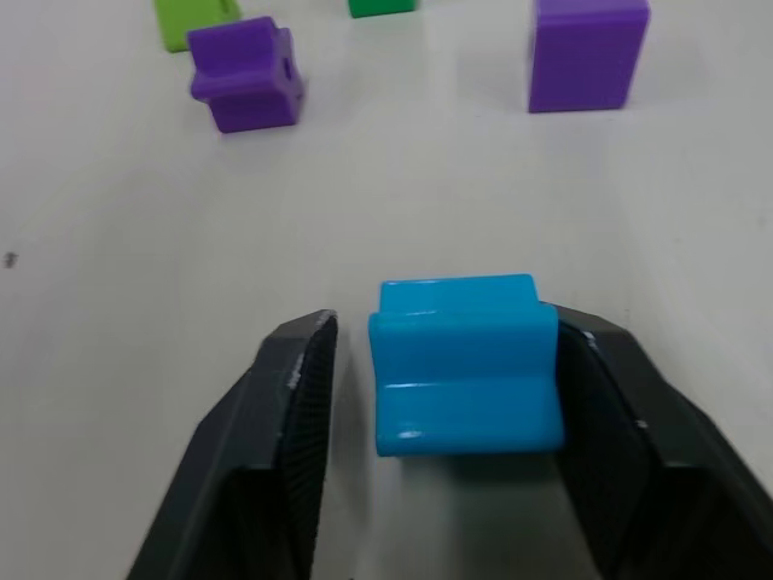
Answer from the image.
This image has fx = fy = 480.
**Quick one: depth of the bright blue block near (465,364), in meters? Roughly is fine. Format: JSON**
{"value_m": 0.08}

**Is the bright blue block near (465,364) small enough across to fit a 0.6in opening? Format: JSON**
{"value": false}

